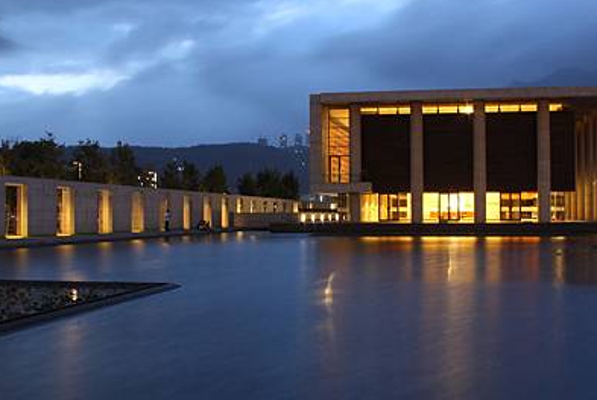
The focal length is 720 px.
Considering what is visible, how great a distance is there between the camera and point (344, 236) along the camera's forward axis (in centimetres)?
5103

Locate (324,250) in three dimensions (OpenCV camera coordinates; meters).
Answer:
(1.17, 2.26, 32.29)

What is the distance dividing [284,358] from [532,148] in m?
56.6

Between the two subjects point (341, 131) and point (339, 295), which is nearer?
point (339, 295)

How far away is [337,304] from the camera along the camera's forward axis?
1286cm

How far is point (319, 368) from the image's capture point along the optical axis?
7721 millimetres

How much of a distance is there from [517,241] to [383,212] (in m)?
23.0

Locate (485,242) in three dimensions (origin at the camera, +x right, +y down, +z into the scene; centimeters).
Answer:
(1023, 233, 3914)

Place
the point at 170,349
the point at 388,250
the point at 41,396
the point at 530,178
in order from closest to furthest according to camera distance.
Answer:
the point at 41,396 → the point at 170,349 → the point at 388,250 → the point at 530,178

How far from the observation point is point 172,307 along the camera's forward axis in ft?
41.5

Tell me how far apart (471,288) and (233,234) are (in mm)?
41669

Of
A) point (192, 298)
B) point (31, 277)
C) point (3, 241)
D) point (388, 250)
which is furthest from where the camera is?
point (3, 241)

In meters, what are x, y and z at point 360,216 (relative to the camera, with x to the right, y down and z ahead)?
(5.48, 1.47, 62.92)

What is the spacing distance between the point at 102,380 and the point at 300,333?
3309mm

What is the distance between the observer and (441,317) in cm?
1128

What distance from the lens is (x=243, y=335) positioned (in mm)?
9817

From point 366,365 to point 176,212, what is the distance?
184ft

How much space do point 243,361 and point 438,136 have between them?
55556mm

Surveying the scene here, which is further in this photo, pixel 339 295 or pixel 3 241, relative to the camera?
pixel 3 241

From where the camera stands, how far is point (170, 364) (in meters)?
8.01

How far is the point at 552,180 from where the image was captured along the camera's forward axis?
61.8 meters

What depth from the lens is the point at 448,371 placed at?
24.7 ft

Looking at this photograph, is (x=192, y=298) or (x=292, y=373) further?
(x=192, y=298)
